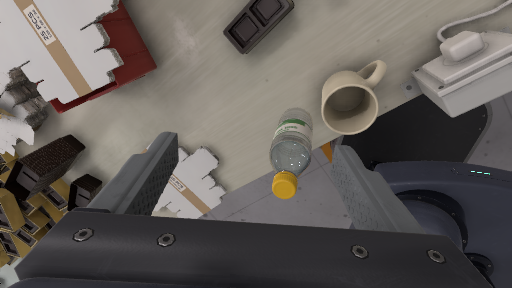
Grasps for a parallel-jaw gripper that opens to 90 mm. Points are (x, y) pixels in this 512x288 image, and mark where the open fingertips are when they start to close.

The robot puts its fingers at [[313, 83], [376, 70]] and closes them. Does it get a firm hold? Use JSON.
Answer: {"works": false, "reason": "finger_hits_object"}

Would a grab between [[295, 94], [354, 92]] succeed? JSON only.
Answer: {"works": false, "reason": "slips"}

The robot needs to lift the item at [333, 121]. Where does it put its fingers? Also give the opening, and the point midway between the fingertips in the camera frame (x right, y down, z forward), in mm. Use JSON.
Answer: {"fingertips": [[320, 91], [380, 98]], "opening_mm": 90, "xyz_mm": [144, -75, 407]}

